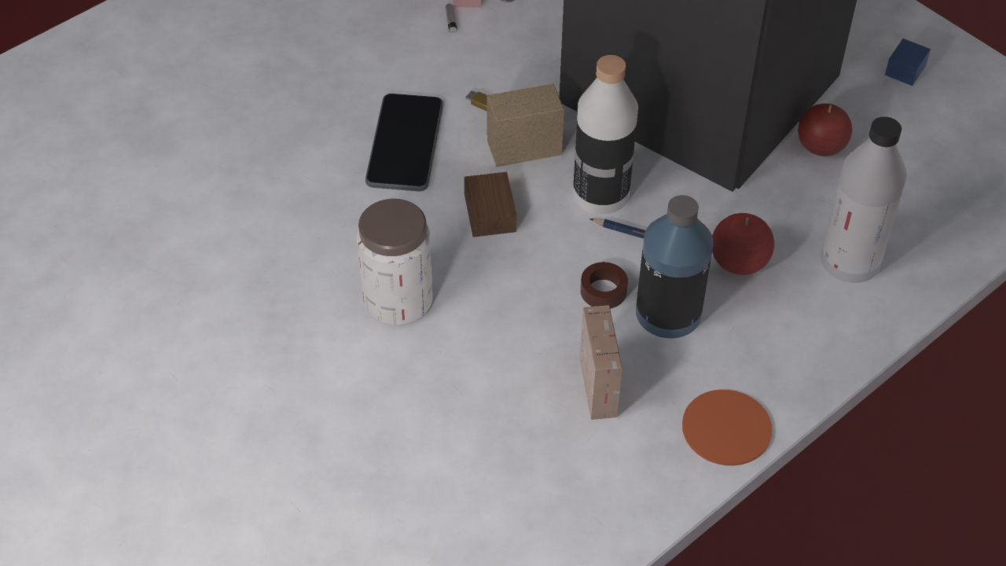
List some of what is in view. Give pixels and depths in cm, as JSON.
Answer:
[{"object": "pencil", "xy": [620, 227], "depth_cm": 174.5}, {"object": "block", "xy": [490, 204], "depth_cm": 173.7}]

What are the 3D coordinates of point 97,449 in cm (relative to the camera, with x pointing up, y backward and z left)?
(-16.5, -156.6, 40.1)

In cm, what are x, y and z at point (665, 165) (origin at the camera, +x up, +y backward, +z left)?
(13.5, -181.7, -18.6)

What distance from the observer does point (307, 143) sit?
6.024ft

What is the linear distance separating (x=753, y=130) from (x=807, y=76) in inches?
4.87

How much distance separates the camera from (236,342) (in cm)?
165.1

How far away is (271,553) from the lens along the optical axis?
4.899ft

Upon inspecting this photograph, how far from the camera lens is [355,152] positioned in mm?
1828

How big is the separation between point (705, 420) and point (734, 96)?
355 millimetres

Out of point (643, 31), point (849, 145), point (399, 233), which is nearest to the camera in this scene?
point (399, 233)

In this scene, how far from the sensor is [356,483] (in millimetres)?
1542

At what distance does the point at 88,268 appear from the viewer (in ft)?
5.62

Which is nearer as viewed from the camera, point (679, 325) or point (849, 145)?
point (679, 325)

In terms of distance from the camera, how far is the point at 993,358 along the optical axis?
2703mm

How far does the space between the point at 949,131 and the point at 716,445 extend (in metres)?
0.54

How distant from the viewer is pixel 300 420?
5.215ft

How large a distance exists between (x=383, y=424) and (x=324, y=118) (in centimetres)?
44.3

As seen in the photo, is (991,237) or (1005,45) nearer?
(991,237)
